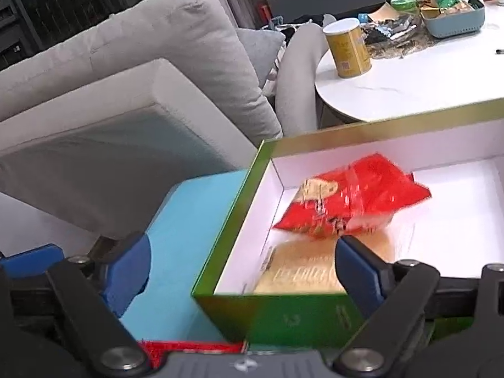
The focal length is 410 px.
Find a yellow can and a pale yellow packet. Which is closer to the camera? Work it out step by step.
Yellow can: pixel (348, 47), depth ≈ 86.9 cm
Pale yellow packet: pixel (298, 274), depth ≈ 31.7 cm
Depths: 31.7 < 86.9
Closer: pale yellow packet
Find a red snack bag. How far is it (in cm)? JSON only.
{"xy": [354, 198], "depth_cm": 32.2}
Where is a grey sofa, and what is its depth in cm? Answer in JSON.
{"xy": [128, 102], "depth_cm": 49.8}
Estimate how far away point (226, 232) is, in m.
0.34
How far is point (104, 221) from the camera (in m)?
0.86
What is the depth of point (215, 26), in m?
0.58
